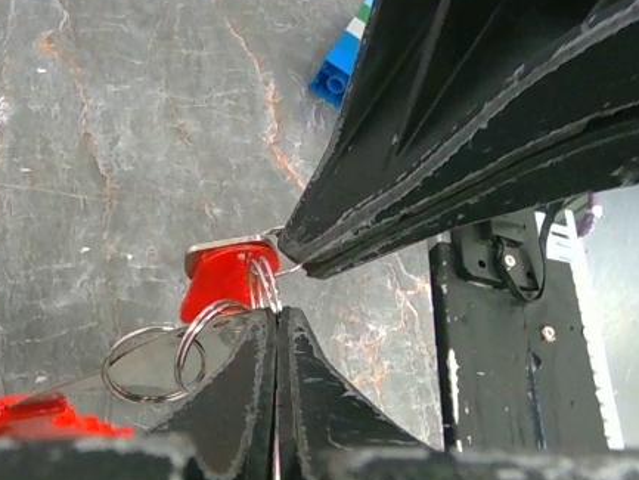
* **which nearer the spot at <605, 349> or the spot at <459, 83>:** spot at <459, 83>
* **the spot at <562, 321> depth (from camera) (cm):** 45.2
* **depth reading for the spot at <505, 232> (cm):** 45.3
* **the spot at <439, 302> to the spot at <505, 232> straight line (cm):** 7.4
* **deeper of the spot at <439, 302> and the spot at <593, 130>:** spot at <439, 302>
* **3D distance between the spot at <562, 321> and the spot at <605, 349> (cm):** 3.8
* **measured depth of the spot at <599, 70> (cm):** 10.1
